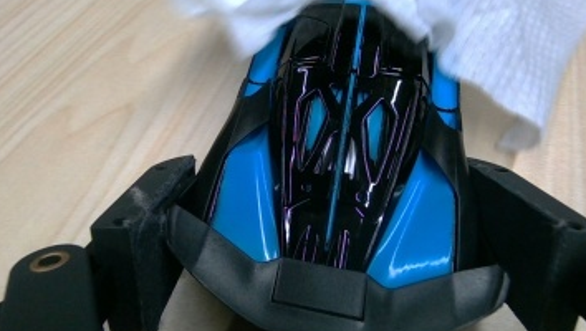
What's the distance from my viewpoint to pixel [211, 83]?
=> 137 mm.
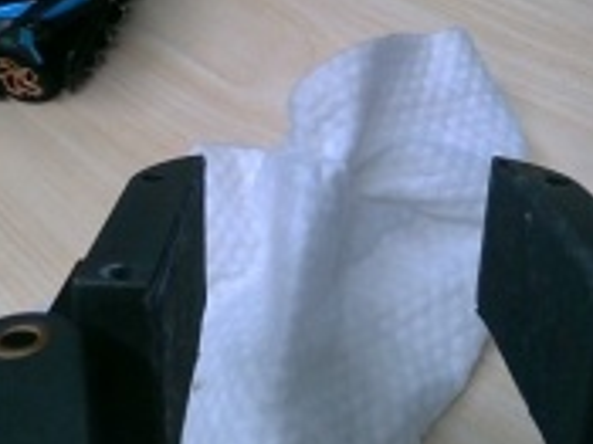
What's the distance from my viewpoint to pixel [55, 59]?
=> 212 mm.
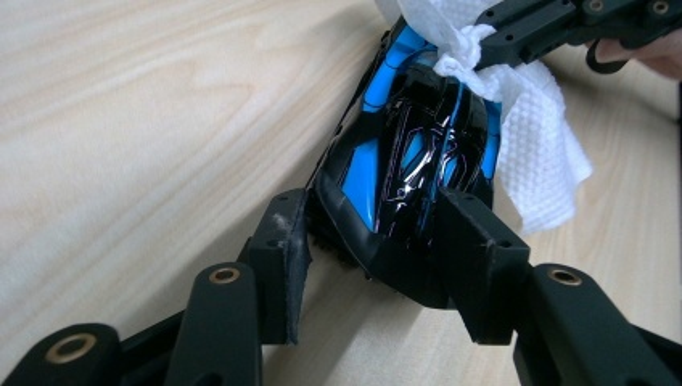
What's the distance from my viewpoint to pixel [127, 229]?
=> 103 mm.
